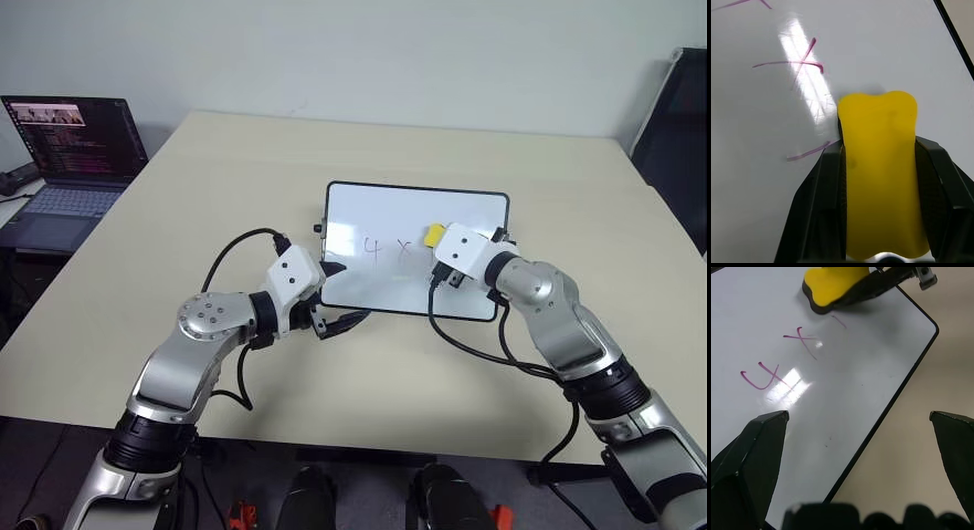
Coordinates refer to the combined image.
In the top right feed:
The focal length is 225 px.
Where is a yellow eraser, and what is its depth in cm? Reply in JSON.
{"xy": [881, 171], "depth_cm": 8.6}
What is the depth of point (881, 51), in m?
0.131
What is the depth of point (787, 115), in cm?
11.8
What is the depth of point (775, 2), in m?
0.126
